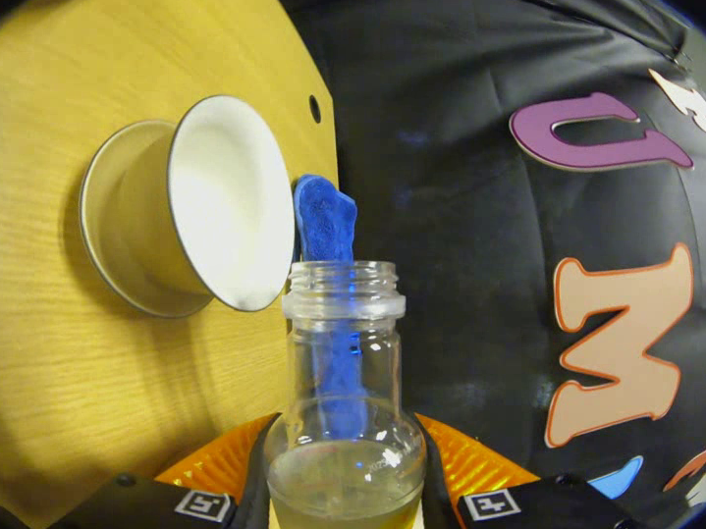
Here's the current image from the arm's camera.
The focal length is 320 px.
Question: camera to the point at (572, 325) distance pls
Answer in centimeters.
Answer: 39.4 cm.

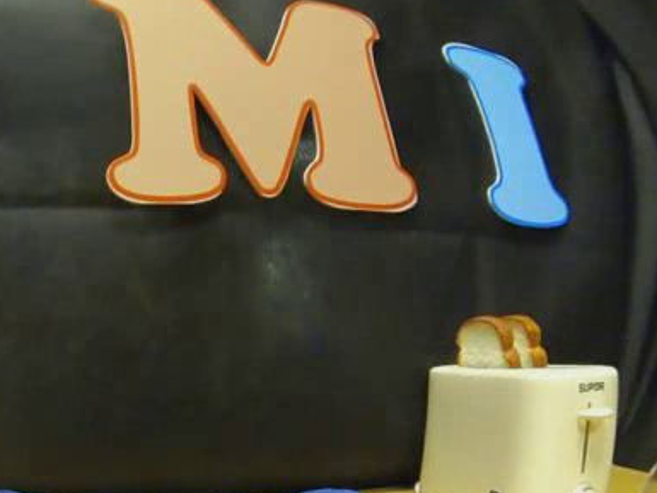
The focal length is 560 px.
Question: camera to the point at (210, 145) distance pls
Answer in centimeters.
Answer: 53.3 cm.

